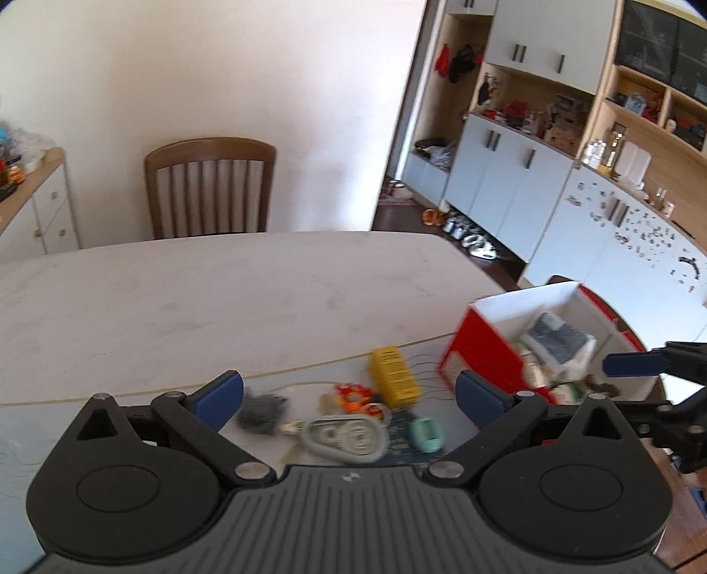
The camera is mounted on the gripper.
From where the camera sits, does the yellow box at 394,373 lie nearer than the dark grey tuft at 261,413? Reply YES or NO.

NO.

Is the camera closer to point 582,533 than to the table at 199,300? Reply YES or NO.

YES.

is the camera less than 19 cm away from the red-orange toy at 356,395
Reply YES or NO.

NO.

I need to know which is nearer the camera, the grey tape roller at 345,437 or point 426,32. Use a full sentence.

In the comparison between the grey tape roller at 345,437 and point 426,32, the closer to the camera is the grey tape roller at 345,437.

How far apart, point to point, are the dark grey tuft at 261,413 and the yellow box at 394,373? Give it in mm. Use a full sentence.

Going straight from the dark grey tuft at 261,413 to the yellow box at 394,373 covers 143 mm.

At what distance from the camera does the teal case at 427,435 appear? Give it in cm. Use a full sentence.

The estimated depth of the teal case at 427,435 from the camera is 29.8 cm.

